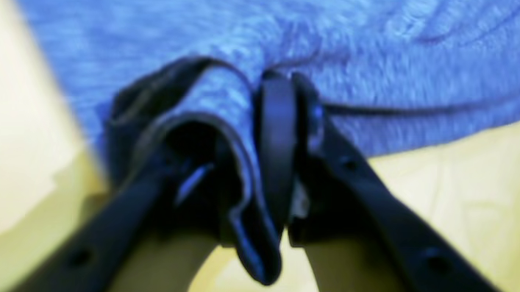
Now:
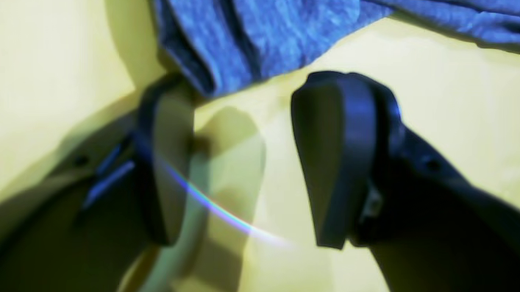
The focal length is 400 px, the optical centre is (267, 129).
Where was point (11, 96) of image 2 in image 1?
out of view
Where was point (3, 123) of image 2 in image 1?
out of view
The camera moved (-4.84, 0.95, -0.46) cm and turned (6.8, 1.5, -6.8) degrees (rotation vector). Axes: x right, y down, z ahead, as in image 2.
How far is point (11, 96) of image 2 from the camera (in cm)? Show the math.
Same point in image 1: out of view, so can't triangulate
Estimated depth ≈ 10.1 cm
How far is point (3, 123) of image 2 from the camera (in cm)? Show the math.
Same point in image 1: out of view, so can't triangulate
Estimated depth ≈ 9.9 cm
